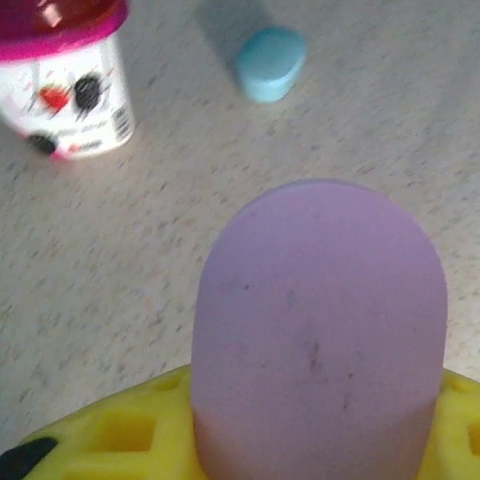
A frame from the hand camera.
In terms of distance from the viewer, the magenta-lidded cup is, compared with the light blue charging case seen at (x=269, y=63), closer.
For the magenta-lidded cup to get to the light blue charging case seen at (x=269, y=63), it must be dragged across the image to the right.
